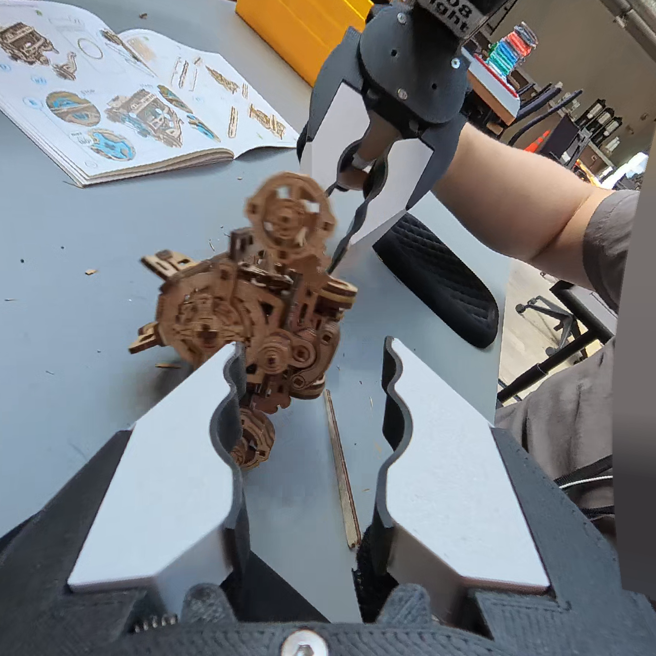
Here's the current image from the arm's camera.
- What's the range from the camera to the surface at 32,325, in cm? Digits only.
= 17.4
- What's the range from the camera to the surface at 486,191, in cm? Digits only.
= 41.0
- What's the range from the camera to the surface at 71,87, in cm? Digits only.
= 28.2
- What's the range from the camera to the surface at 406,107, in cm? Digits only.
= 26.0
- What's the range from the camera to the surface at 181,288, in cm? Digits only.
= 15.9
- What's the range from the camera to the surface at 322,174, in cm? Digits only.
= 24.2
